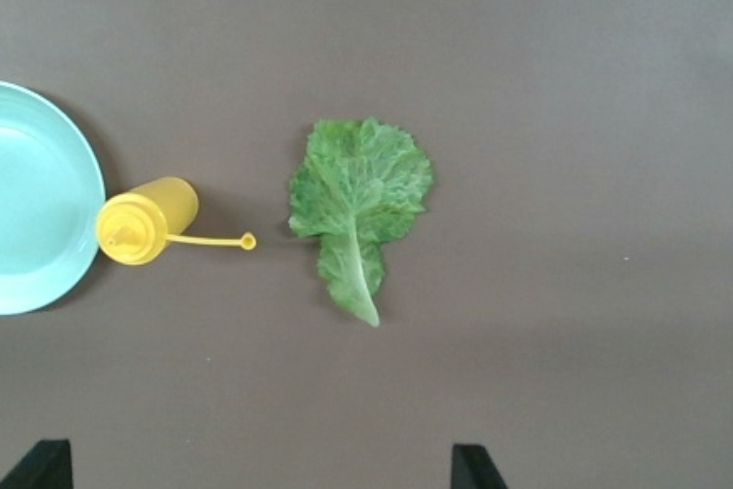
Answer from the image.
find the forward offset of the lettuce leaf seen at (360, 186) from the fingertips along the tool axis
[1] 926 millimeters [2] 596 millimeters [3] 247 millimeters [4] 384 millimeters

4

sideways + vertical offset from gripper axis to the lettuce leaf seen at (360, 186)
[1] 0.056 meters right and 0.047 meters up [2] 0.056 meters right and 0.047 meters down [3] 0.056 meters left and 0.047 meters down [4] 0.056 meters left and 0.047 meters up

1

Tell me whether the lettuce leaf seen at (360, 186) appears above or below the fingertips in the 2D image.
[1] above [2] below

1

